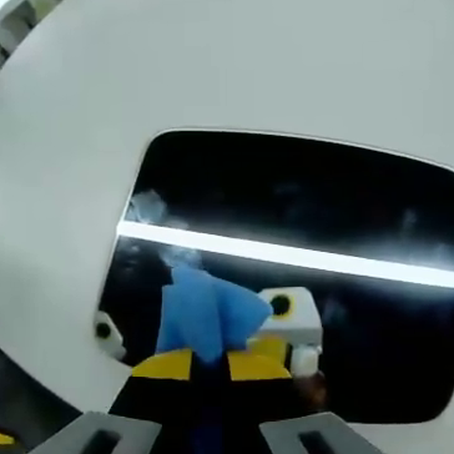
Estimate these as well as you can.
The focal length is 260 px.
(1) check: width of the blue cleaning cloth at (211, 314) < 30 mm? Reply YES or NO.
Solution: NO
